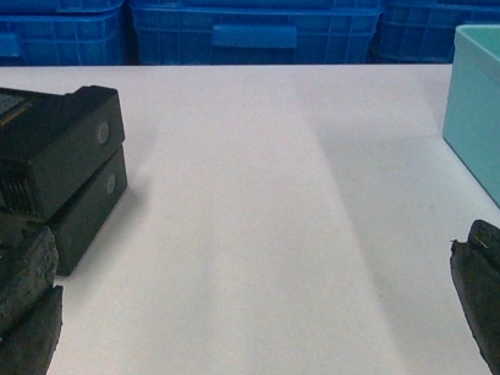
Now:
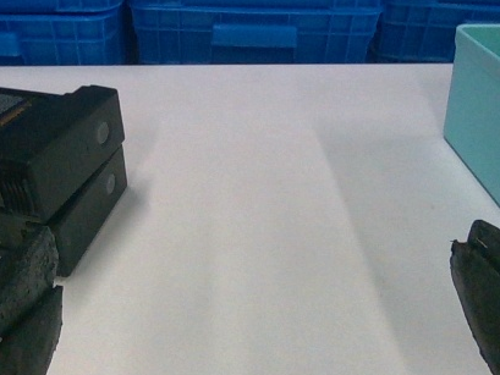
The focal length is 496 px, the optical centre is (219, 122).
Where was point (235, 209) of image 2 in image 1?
[235, 209]
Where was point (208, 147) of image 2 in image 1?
[208, 147]
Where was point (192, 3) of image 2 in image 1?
[192, 3]
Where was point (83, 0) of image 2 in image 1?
[84, 1]
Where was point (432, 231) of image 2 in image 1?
[431, 231]
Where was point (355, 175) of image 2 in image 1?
[354, 175]
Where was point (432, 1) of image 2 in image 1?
[431, 2]
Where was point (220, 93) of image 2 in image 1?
[220, 93]
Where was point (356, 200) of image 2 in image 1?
[355, 201]
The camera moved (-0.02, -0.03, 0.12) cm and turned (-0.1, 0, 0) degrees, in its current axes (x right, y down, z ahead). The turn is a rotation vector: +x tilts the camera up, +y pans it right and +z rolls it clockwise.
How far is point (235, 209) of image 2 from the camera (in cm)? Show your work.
Same point in image 1: (235, 209)
Lens distortion: small
With the camera's turn undone = (235, 209) rotated by (0.1, 0, 0) degrees = (235, 208)
Parallax in y = 208 − 209 = -1 px, too small to triangulate
Depth ≈ 35.4 cm
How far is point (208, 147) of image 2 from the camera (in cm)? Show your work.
Same point in image 1: (208, 147)
Lens distortion: small
With the camera's turn undone = (208, 147) rotated by (0.1, 0, 0) degrees = (208, 146)
Parallax in y = 146 − 147 = -1 px, too small to triangulate
Depth ≈ 42.4 cm
